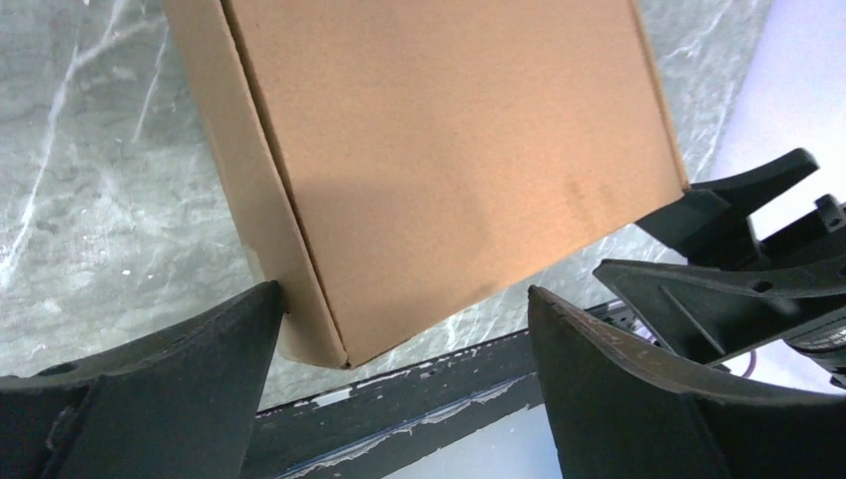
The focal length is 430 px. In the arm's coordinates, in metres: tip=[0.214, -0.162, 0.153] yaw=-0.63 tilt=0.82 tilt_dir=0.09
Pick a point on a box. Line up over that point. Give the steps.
Box: pixel (442, 137)
Where the gripper would land: (404, 292)
Gap right in the picture ≈ 0.030 m
Gap up in the picture ≈ 0.049 m
Picture right, in the arm's axes = (cos(yaw), sin(yaw)) = (cos(-0.63), sin(-0.63)) = (0.808, -0.589)
Picture up, in the arm's axes = (-sin(yaw), cos(yaw)) = (0.589, 0.808)
Move = gap right × picture right + gap up × picture up = 0.030 × (0.808, -0.589) + 0.049 × (0.589, 0.808) = (0.053, 0.022) m
Target = tip + move = (0.214, -0.162) + (0.053, 0.022) = (0.267, -0.140) m
Distance to move = √(0.053² + 0.022²) = 0.057 m
Lined up before the move (within 0.02 m)? 0.057 ≥ 0.02, so no
